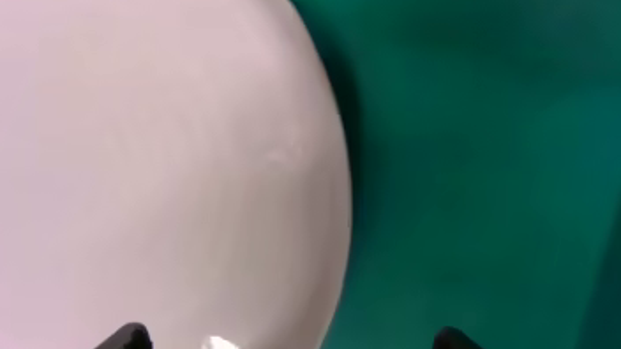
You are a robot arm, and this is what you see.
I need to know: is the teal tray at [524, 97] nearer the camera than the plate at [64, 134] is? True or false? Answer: true
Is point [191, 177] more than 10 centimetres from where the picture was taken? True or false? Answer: true
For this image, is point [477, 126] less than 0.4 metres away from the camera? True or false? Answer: true
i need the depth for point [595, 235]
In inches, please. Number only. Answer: 6.1
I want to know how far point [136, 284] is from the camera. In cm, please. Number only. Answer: 18.8
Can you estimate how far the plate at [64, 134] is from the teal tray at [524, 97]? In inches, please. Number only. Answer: 5.5
